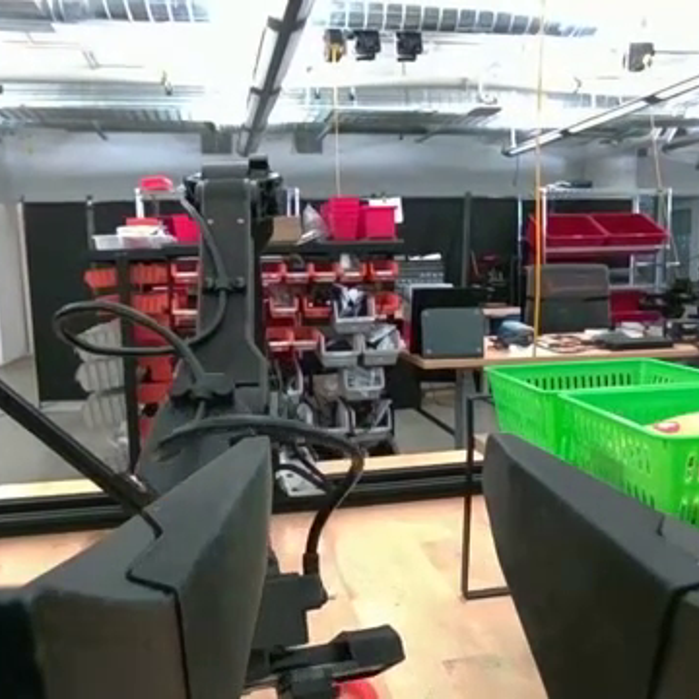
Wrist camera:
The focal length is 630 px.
need to line the fingers up with the basket at column 665, row 466, which way, left or right?
=> Right.
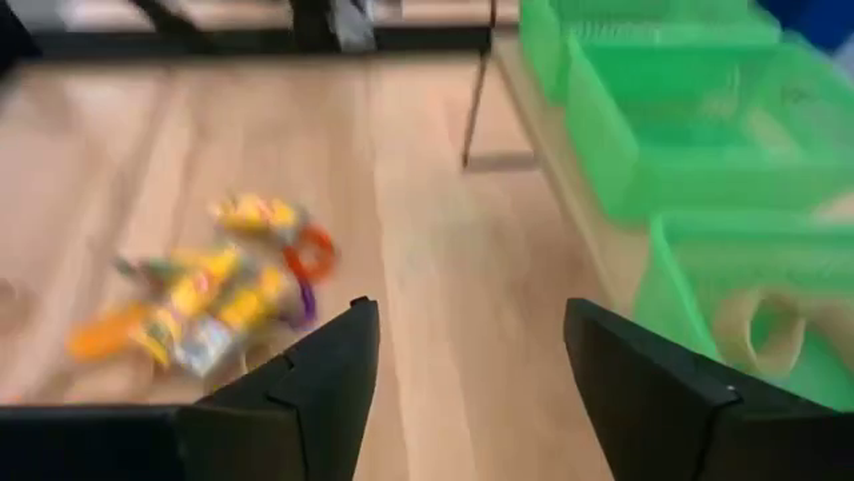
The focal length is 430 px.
need to line the fingers up with the basket at column 722, row 254, which way, left or right?
=> Right.
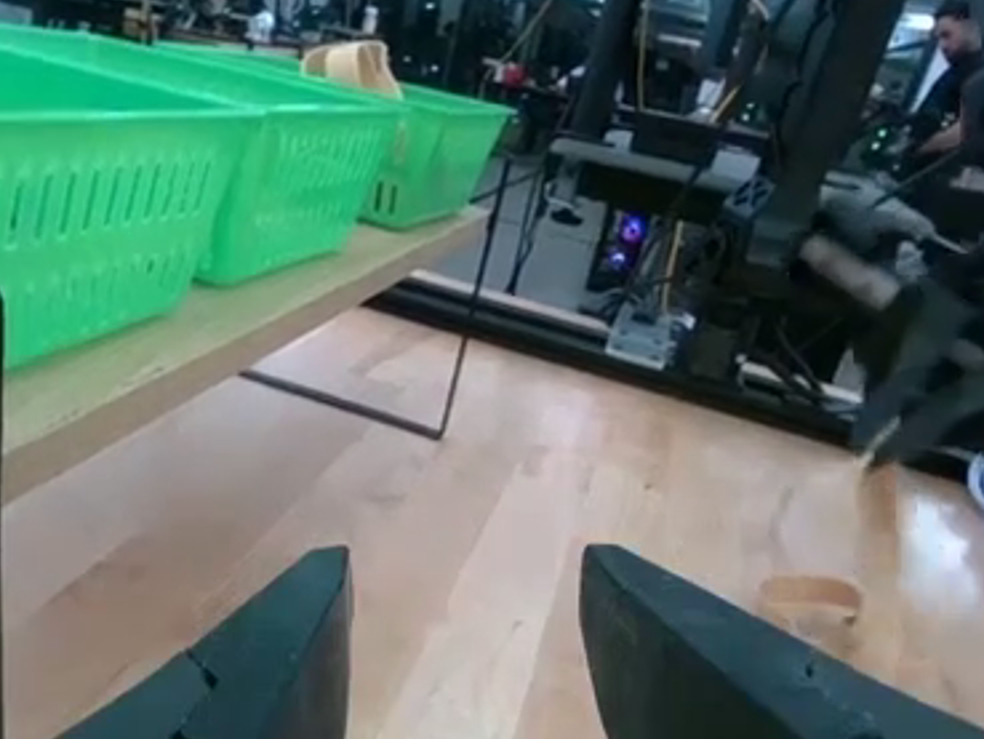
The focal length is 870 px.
need to line the fingers up with the basket at column 30, row 172, which way, left or right?
=> Left.
